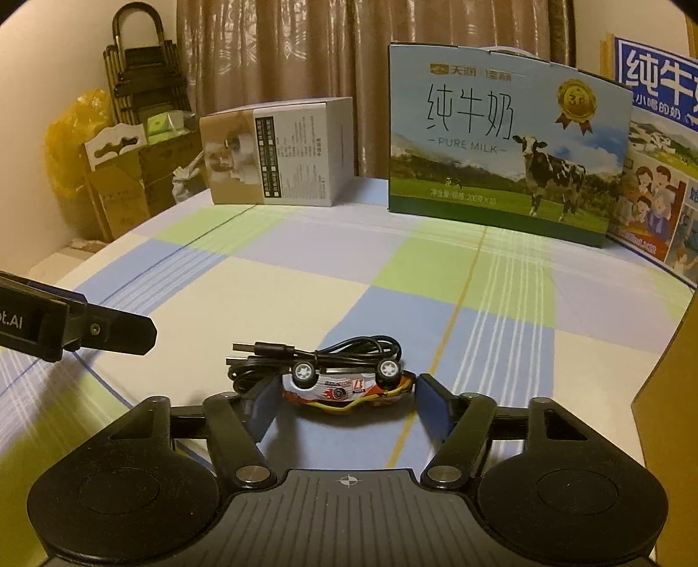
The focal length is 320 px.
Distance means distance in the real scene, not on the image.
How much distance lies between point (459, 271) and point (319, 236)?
14.3 centimetres

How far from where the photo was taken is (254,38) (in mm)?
1064

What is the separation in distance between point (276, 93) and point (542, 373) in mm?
1505

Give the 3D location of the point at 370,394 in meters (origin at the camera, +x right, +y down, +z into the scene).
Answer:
(0.009, 0.037, 0.129)

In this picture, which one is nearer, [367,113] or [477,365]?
[477,365]

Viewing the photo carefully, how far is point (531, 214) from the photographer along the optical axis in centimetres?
31.1

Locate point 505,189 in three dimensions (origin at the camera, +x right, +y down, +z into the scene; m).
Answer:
(0.169, -0.121, 0.307)

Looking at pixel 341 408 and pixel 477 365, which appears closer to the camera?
pixel 341 408

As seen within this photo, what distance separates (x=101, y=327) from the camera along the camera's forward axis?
0.360 ft

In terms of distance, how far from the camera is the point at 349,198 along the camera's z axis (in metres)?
0.411

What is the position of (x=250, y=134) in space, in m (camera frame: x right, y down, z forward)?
(-0.119, -0.205, 0.350)

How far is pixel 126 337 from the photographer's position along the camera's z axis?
0.122m

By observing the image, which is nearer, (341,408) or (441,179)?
(341,408)

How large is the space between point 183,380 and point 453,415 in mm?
157

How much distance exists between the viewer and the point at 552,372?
17.0 cm

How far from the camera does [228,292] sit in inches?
9.86

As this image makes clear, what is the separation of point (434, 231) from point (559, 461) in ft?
0.977

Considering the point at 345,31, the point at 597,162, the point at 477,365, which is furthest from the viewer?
the point at 345,31

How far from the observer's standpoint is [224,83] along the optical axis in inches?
49.61

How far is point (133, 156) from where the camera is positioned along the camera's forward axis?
77.3 cm

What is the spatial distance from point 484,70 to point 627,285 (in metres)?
0.257

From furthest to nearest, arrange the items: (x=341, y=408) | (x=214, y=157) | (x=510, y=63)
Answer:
1. (x=214, y=157)
2. (x=510, y=63)
3. (x=341, y=408)

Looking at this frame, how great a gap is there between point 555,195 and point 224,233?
1.206 feet
